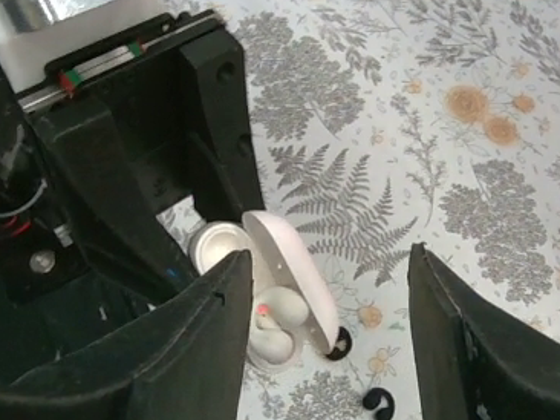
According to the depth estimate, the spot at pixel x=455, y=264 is 0.501 meters from the camera.
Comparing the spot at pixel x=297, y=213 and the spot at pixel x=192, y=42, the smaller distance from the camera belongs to the spot at pixel x=192, y=42.
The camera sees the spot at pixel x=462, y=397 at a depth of 0.088 meters.
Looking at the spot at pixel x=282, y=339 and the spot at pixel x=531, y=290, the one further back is the spot at pixel x=531, y=290.
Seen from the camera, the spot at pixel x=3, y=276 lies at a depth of 0.511 meters.
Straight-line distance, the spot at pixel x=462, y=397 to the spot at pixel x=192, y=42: 0.168 meters.
